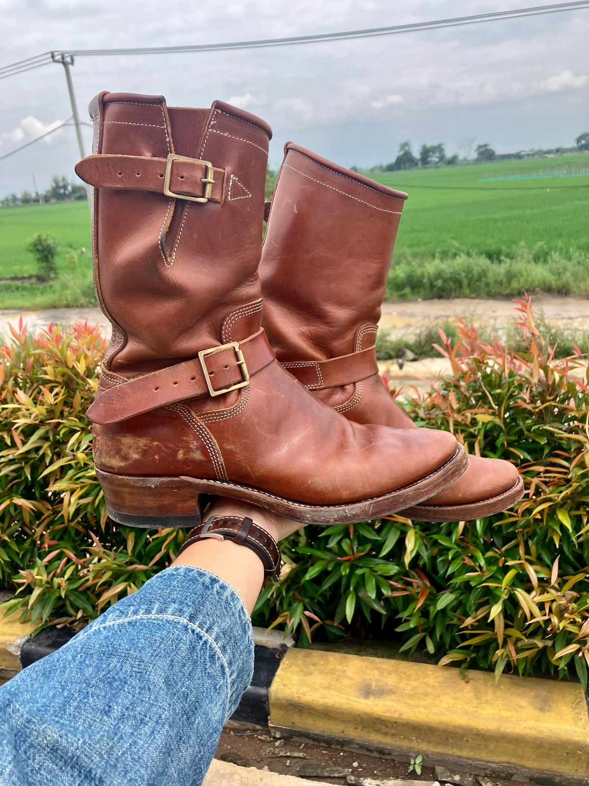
Seen from the camera, the boot shaft at pixel 171,230 lies at a depth of 62.1 cm.
In camera coordinates, the brown leather boot at pixel 214,338 has a depth of 66.1 cm.
Of the brass buckle at pixel 239,362 and the denim cuff, the one in front from the camera's view is the denim cuff.
Point 226,421 lies at roughly 66.7 cm from the camera.
The leather sole at pixel 187,498 has a depth from the camera of 68.7 cm.
